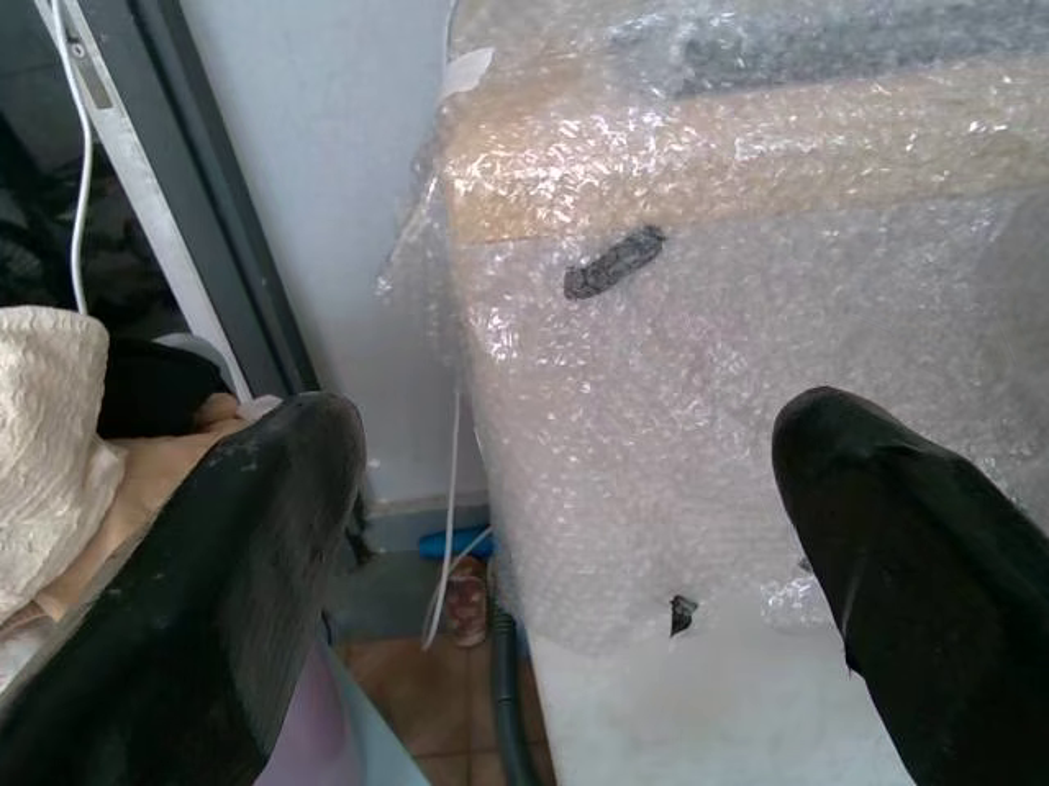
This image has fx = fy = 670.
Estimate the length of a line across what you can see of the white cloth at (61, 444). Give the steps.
Actual span ≈ 12.5 cm
Edge pixels: (61, 311), (61, 572)
Span in the image = 572 - 311 = 261 px
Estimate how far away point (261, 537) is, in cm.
6.7
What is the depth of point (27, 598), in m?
0.29
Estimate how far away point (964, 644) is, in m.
0.06
